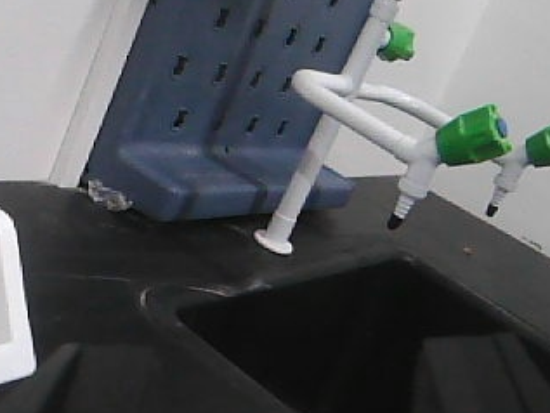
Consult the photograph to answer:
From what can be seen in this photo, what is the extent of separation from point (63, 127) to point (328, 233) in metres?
0.36

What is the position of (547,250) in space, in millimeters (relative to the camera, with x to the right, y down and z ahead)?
(453, 74, 1414)

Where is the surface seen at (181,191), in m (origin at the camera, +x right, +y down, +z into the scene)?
(-0.086, -0.014, 0.780)

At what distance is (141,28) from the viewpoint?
2.524 feet

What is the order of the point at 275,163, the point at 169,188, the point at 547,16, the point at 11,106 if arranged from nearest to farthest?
1. the point at 11,106
2. the point at 169,188
3. the point at 275,163
4. the point at 547,16

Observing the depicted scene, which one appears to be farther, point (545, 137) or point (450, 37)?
point (450, 37)

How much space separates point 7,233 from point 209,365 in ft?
0.78

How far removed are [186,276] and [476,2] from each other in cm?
89.0

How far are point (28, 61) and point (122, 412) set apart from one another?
0.66 m

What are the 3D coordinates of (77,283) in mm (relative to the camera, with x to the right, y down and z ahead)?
(-149, 58, 644)

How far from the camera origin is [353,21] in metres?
1.04

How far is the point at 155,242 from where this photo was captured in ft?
2.54

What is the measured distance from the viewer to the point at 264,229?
36.35 inches

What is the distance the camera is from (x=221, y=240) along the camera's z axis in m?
0.84

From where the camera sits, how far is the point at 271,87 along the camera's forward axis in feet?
3.19

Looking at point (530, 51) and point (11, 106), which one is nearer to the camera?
point (11, 106)

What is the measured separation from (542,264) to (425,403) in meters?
1.30

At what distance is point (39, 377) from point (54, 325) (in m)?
0.50

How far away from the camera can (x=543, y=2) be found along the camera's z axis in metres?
1.39

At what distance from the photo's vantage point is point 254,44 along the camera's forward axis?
899mm

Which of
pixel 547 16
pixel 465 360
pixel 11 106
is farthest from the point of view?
pixel 547 16

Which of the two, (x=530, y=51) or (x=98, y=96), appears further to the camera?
(x=530, y=51)

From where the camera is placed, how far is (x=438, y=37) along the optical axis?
1.36 m
